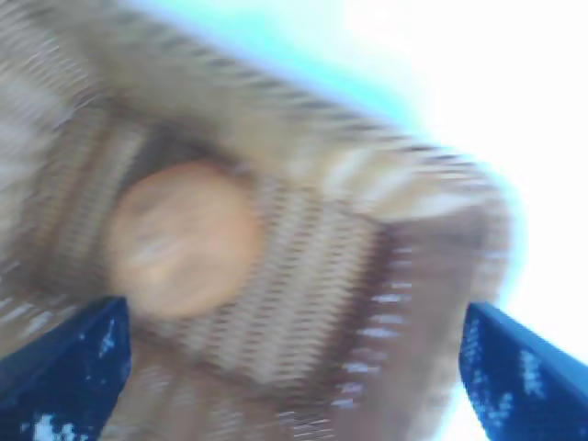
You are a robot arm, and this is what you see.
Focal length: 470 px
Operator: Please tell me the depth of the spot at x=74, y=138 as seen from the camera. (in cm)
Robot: 27.9
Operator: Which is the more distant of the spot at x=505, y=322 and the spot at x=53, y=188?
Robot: spot at x=53, y=188
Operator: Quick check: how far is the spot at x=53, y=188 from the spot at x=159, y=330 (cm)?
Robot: 10.4
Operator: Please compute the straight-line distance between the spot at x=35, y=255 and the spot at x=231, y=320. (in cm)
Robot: 12.2
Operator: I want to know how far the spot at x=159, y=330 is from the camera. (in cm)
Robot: 28.4
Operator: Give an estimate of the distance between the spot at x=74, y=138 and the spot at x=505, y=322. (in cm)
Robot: 25.7
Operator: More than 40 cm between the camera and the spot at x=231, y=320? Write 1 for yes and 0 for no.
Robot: 0
